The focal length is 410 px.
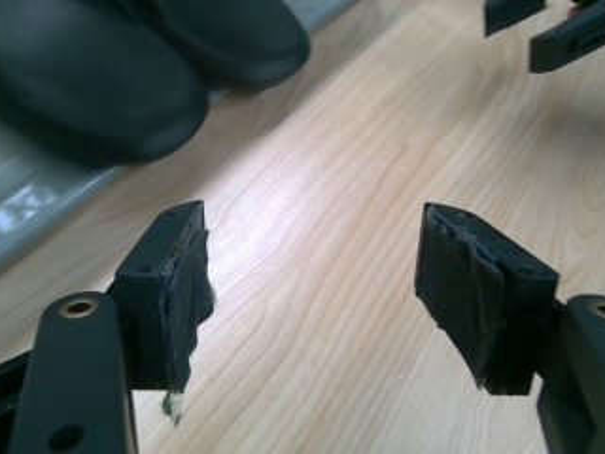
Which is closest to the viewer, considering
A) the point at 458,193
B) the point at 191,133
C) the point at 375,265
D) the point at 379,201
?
the point at 191,133

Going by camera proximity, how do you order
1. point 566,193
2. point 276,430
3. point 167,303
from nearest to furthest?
point 167,303 → point 276,430 → point 566,193

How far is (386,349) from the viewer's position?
21.2cm

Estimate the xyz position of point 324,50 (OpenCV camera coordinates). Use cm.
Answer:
(1.6, -13.5, 31.5)

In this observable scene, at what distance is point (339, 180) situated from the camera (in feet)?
0.843

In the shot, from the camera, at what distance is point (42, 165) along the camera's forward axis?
201 mm

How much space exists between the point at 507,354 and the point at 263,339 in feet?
0.442

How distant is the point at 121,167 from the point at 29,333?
0.303ft

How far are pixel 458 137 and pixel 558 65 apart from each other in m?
0.077

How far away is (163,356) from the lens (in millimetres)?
73

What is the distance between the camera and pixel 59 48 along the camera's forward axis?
0.201 m

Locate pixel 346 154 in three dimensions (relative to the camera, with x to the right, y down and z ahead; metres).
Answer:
(0.028, -0.047, 0.269)

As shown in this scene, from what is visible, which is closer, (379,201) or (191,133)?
(191,133)

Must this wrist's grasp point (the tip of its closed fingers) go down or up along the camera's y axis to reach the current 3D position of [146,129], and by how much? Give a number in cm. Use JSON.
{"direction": "up", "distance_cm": 4.9}

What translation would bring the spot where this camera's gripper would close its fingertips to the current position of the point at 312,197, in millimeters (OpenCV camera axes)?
(4, -19, 133)

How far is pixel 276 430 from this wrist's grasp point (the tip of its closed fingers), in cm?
11.1

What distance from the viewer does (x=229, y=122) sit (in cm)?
25.6

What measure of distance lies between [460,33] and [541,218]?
0.189m

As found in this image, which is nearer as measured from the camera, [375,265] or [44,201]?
[44,201]

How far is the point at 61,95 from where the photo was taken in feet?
0.619

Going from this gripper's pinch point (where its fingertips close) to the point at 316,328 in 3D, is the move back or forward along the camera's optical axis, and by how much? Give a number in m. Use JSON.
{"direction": "forward", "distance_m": 0.095}

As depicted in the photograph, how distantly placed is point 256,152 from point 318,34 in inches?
5.27

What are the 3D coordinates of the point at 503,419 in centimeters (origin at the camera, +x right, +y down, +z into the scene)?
(10.0, 9.6, 21.1)

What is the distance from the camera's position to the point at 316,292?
8.51 inches

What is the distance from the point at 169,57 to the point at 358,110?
134 millimetres

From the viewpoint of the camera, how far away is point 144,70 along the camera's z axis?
0.210m

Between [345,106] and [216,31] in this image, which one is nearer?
[216,31]
